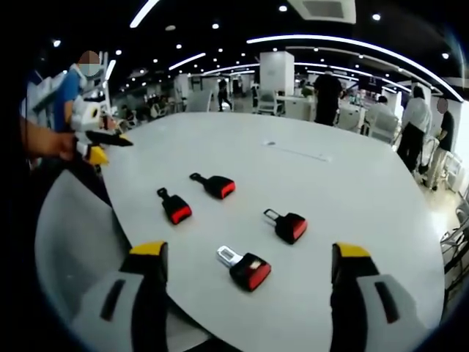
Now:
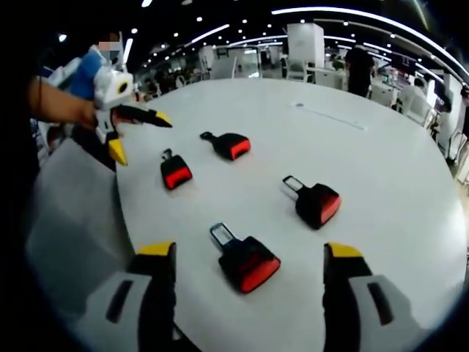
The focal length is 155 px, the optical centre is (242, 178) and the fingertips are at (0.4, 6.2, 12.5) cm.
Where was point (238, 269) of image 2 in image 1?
[244, 273]
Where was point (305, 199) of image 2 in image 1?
[282, 224]
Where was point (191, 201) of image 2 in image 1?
[195, 232]
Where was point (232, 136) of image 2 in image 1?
[220, 178]
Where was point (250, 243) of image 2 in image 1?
[249, 256]
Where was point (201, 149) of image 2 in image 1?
[193, 188]
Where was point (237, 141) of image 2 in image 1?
[225, 184]
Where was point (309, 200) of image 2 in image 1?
[284, 225]
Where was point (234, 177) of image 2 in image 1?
[225, 212]
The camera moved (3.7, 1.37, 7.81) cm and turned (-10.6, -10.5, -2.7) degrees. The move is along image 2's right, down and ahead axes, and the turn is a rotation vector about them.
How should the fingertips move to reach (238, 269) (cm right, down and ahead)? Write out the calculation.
In image 1: (244, 273)
Lens distortion: large, but it mostly cancels out here
Corrected for the turn = (244, 273) rotated by (10.6, 10.5, 2.7) degrees = (268, 239)
Disparity in x = 268 - 238 = 30 px
Pixels from centre = 268 - 242 = 26 px
Depth = (focal length * move right - pixels from centre * move ahead) / disparity = (155 * 3.7 - 26 * 7.81) / 30 = (573.5 - 203.06) / 30 = 370.44 / 30 = 12.3 cm
Right of the camera ~ -0.3 cm
Down from the camera ~ 8.2 cm
Offset = (right, down, depth) - fingertips = (-0.3, 8.2, 12.3) - (0.4, 6.2, 12.5) = (-0.7, 2.0, -0.2) cm
Is that point where the fingertips would close? no
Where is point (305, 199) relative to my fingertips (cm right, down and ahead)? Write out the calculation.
In image 1: (282, 224)
Lens distortion: small
Corrected for the turn = (282, 224) rotated by (10.6, 10.5, 2.7) degrees = (310, 199)
Disparity in x = 310 - 305 = 5 px, too small to triangulate
Depth by eye ~ 17.9 cm
Right of the camera ~ 7.9 cm
Down from the camera ~ 2.6 cm
Offset = (right, down, depth) - fingertips = (7.9, 2.6, 17.9) - (0.4, 6.2, 12.5) = (7.5, -3.6, 5.4) cm
Is that point where the fingertips would close? no
